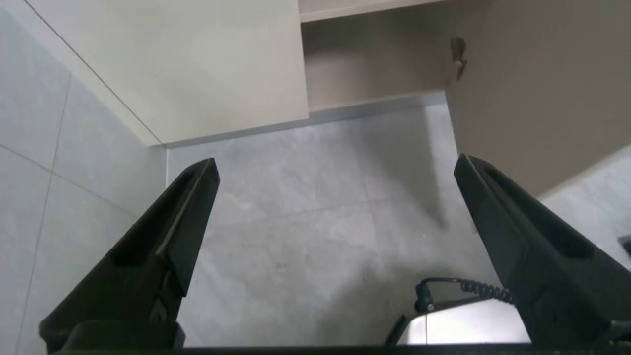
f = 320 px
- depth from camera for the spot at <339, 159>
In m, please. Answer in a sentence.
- The photo places the spot at <339, 159> at a depth of 0.877 metres.
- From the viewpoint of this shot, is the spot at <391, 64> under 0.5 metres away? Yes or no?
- no
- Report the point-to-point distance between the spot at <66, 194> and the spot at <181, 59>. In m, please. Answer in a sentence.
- A straight line from the spot at <66, 194> to the spot at <181, 59> would be 0.292 metres long.
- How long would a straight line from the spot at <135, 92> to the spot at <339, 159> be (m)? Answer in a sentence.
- Going straight from the spot at <135, 92> to the spot at <339, 159> covers 0.493 metres.
